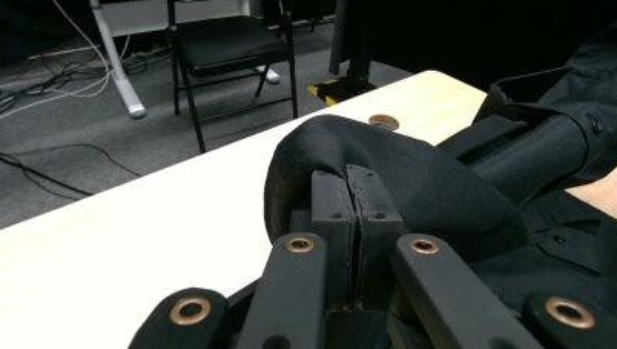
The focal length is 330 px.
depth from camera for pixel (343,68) 1.94 meters
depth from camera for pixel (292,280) 0.06 meters
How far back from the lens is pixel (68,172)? 1.29 meters
